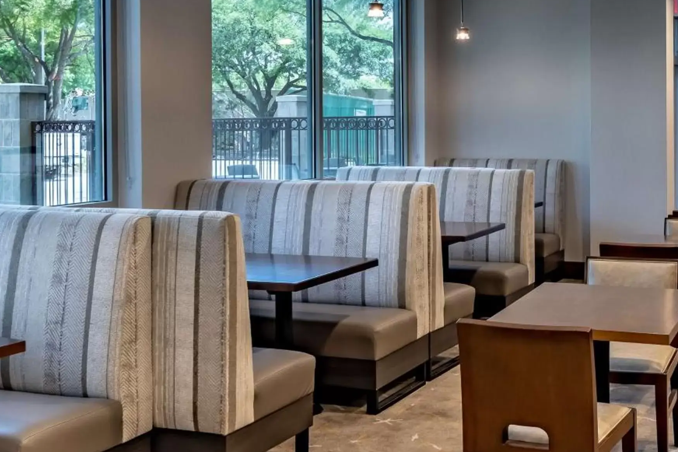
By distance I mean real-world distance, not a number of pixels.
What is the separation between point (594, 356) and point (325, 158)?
16.1 ft

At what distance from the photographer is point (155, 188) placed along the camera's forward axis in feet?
19.6

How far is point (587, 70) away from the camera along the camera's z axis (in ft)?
29.5

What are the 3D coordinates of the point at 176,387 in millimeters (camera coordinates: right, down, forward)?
(-597, 596, 3654)

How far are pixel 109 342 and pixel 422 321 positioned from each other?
2232 mm

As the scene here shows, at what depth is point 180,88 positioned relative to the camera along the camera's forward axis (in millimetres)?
6111

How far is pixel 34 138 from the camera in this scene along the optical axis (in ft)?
17.5

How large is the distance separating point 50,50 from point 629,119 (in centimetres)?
523

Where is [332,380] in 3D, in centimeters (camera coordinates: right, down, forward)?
(-3, 78, 495)

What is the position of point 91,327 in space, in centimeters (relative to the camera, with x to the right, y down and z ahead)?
(-86, 35, 347)

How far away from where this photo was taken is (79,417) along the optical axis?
3.28 metres

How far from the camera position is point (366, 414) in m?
4.88

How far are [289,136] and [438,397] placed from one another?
2949mm

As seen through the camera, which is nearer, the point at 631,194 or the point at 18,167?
the point at 18,167

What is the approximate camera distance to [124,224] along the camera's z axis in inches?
138

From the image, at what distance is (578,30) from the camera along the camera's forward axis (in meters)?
8.98

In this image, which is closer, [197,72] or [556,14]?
[197,72]

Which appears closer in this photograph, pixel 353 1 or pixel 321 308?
pixel 321 308

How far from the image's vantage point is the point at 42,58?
212 inches

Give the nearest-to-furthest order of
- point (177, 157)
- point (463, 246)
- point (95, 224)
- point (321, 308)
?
1. point (95, 224)
2. point (321, 308)
3. point (177, 157)
4. point (463, 246)

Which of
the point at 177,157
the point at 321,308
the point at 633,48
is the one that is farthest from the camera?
the point at 633,48

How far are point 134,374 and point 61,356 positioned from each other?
263 mm

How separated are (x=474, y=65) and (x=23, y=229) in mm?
6498
